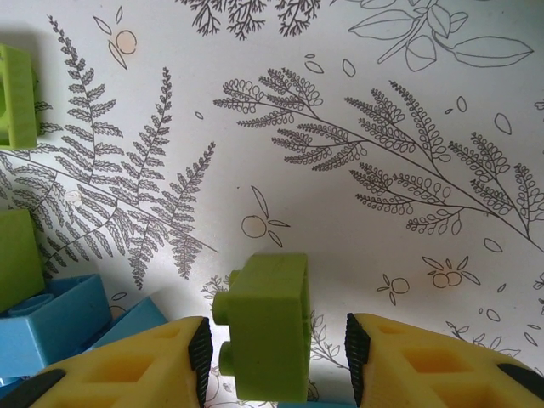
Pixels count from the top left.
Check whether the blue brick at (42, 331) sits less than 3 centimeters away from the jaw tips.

No.

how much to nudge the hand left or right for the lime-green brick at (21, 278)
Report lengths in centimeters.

From here, 9.0 centimeters to the left.

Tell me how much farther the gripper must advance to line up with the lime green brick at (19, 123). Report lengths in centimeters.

The lime green brick at (19, 123) is 3.8 centimeters ahead.

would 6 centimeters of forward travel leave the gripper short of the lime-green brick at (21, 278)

No.

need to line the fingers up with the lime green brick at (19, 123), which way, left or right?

Hmm, left.

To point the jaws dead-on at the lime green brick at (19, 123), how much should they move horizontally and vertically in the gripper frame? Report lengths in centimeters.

In the tool frame, pointing the fingers straight at the lime green brick at (19, 123) calls for a shift of 8.3 centimeters to the left and 5.0 centimeters up.

